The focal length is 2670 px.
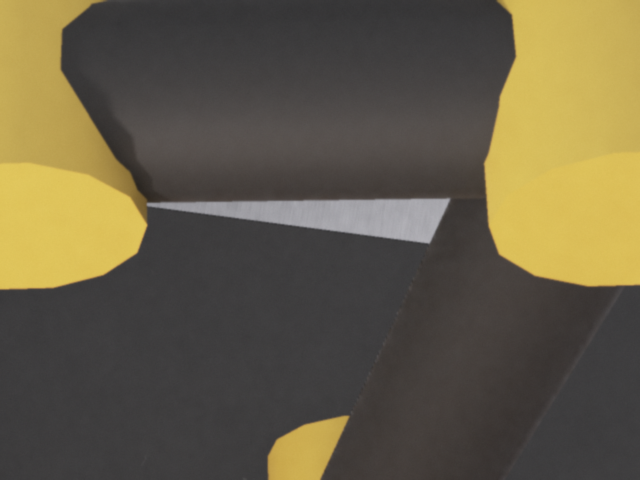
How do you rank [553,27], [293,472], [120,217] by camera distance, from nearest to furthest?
[553,27], [120,217], [293,472]

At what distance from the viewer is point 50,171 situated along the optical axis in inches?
39.48

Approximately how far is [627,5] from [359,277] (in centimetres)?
66.0

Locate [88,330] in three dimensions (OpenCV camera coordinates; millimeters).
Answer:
(-138, 54, 1592)

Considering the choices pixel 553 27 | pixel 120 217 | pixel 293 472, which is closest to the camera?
pixel 553 27

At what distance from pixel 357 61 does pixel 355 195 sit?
59mm

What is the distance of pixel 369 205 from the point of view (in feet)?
8.26

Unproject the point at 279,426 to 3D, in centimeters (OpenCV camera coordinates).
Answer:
(-2.4, 10.9, 156.2)

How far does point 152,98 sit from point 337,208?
1.51m

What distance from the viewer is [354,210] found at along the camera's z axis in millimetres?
2515

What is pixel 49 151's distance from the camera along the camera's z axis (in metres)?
1.00

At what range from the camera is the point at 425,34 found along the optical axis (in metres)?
0.99

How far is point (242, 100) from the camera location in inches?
39.47

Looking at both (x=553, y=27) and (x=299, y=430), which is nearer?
(x=553, y=27)

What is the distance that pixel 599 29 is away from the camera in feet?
3.14

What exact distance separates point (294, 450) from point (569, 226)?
461 millimetres

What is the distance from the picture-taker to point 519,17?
981 mm

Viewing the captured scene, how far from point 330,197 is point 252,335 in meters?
0.57

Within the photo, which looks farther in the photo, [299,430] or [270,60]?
[299,430]

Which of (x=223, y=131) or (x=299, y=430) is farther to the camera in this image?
(x=299, y=430)

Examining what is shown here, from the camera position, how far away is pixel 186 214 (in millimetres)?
1628

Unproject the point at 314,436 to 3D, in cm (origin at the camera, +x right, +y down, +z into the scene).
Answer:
(-0.3, 10.4, 140.8)

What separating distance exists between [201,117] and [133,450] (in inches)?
22.73
